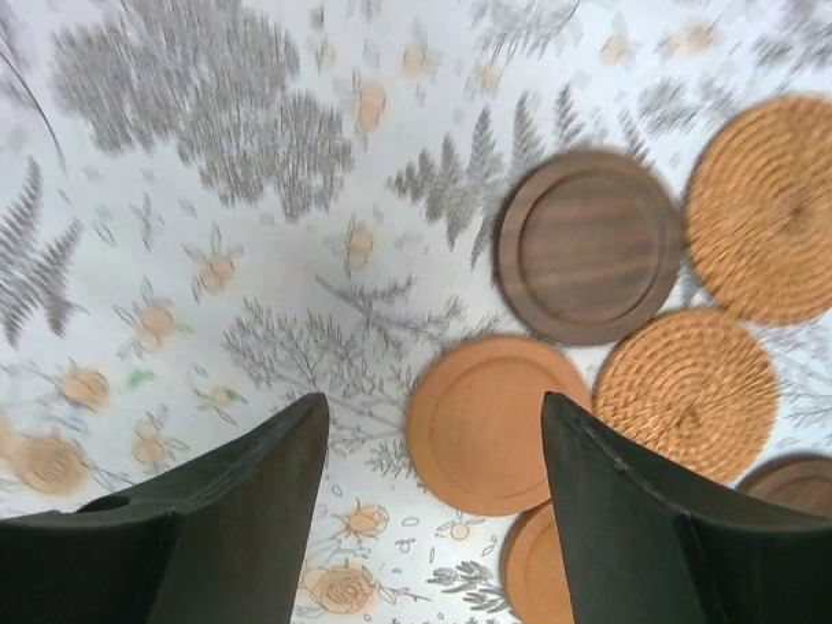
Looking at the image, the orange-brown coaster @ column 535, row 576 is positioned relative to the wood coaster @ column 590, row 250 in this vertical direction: down.
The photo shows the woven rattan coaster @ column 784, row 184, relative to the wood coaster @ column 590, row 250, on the right.
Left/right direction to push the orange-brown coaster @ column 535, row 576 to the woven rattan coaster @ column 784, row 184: right.
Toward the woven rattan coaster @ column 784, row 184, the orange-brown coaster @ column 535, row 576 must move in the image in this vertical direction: up.
